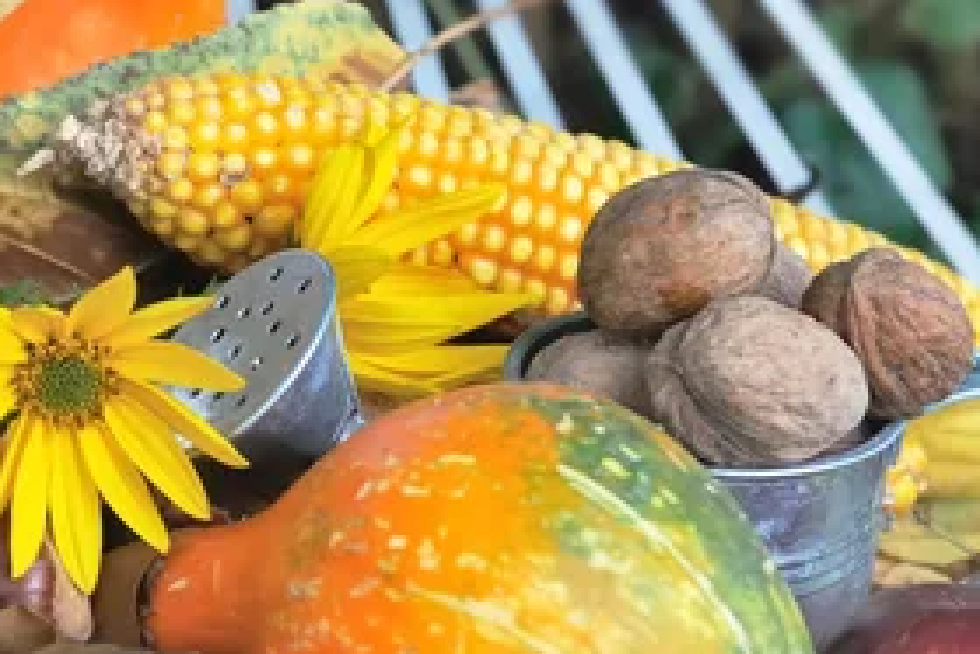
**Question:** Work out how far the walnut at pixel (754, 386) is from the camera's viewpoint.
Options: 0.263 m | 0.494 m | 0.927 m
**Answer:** 0.494 m

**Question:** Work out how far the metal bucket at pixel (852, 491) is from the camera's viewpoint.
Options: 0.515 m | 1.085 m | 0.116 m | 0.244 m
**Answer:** 0.515 m

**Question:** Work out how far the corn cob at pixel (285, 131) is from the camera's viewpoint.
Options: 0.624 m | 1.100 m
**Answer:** 0.624 m

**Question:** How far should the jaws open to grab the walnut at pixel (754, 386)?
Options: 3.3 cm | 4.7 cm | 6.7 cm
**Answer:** 3.3 cm

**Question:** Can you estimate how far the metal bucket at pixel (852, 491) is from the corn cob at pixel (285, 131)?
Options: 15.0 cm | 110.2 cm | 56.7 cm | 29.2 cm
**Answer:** 15.0 cm

